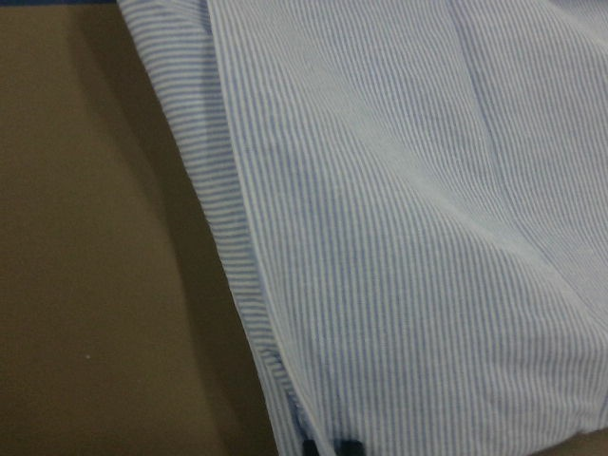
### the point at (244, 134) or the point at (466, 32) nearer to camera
I'd say the point at (244, 134).

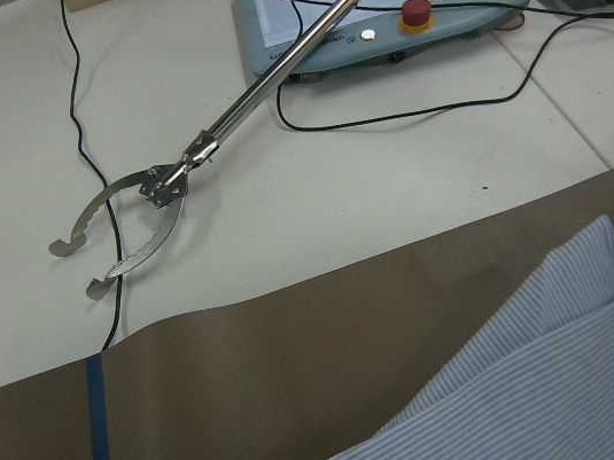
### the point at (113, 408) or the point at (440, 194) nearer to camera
I'd say the point at (113, 408).

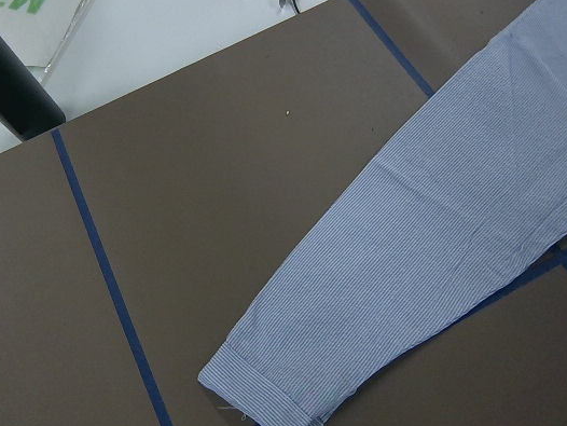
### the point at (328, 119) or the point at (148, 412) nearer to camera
I'd say the point at (148, 412).

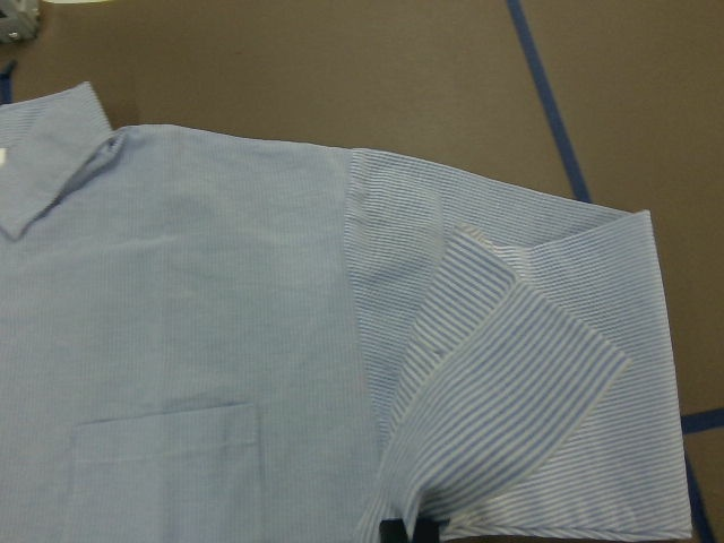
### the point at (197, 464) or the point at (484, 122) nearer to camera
I'd say the point at (197, 464).

